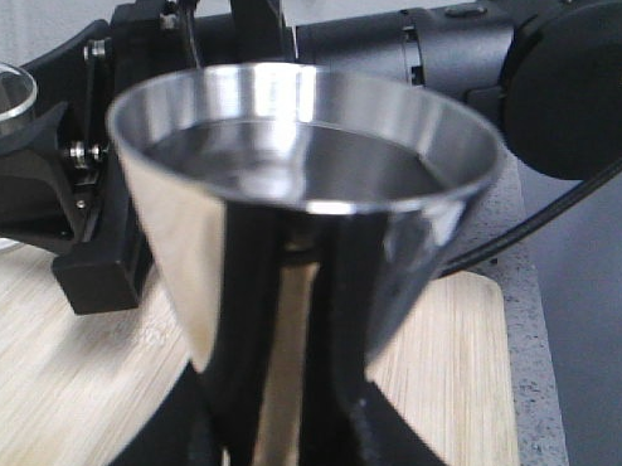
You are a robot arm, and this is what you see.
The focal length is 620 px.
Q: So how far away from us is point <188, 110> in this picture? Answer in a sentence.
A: In this image, the depth of point <188, 110> is roughly 95 millimeters.
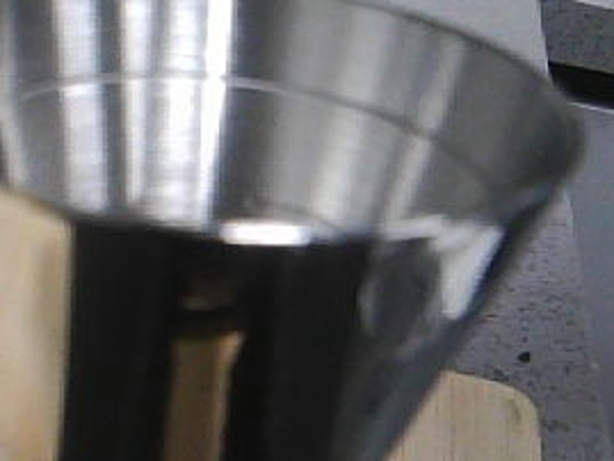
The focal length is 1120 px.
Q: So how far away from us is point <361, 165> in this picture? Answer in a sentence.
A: In this image, the depth of point <361, 165> is roughly 115 millimeters.
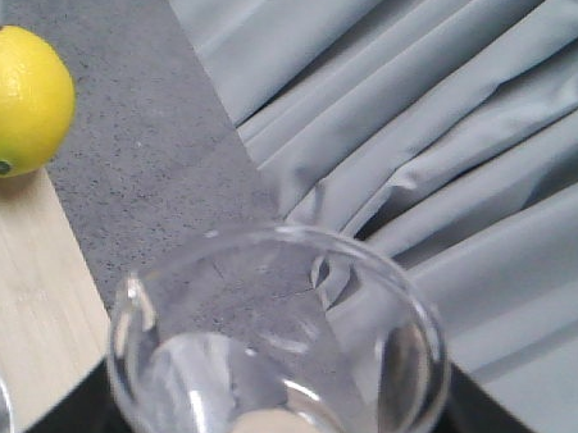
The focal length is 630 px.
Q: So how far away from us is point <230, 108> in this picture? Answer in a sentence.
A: In this image, the depth of point <230, 108> is roughly 711 millimeters.
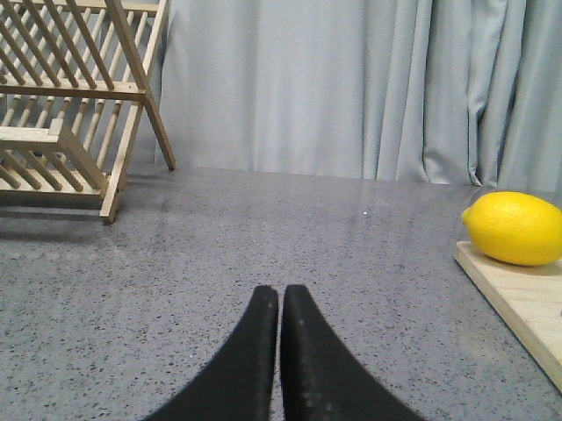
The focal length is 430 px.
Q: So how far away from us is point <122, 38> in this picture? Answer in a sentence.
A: In this image, the depth of point <122, 38> is roughly 488 millimeters.
